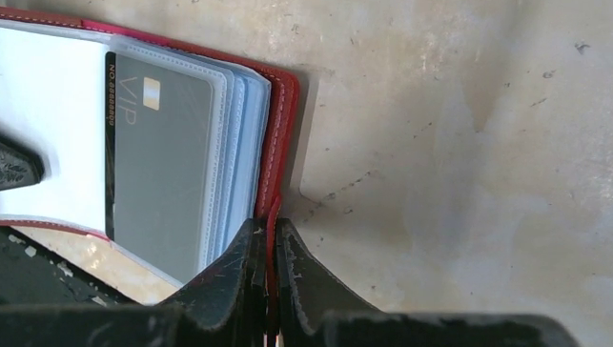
Where along the depth axis is the point at (x=326, y=240), counting from the camera? Tell me briefly. Answer: Close to 150 millimetres.
Checking: how far is the point at (x=356, y=53) from my camera right now? Tell me briefly. Answer: I'd say 126 millimetres.
distance camera the point at (x=59, y=153)
Tell me briefly. Answer: The point at (x=59, y=153) sits about 179 millimetres away.
For this image, determine the depth of the point at (x=566, y=156). Tell me briefly. Answer: About 111 millimetres.
How much is the distance from the point at (x=117, y=66) to the point at (x=294, y=78)? Tell me briefly. Answer: That's roughly 71 millimetres.
What distance separates the point at (x=117, y=66) from the camera? Tell me briefly. Answer: It's roughly 152 millimetres from the lens.
From where this photo was taken, how far away is the point at (x=403, y=172)? Tell me briefly. Answer: Depth: 131 millimetres.
